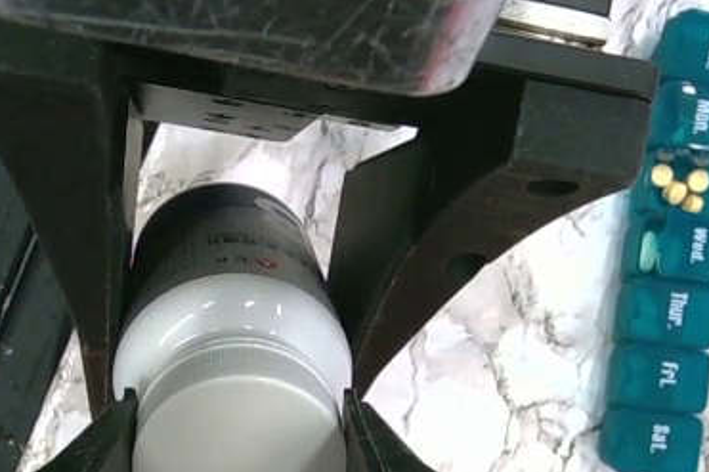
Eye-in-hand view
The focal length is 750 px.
<question>Where should a highlight box go to cover the cap located at (237, 444), left or right?
1. right
2. left</question>
<answer>2.</answer>
<question>If I flick the teal pill organizer located at (641, 442) sideways toward whichever left-or-right border of the image is farthest, does it go left or right?
1. right
2. left</question>
<answer>2.</answer>
<question>To push the white bottle located at (234, 352) off the nearer of the photo's left and right edges, which side of it do I poke, left or right?
1. right
2. left</question>
<answer>1.</answer>
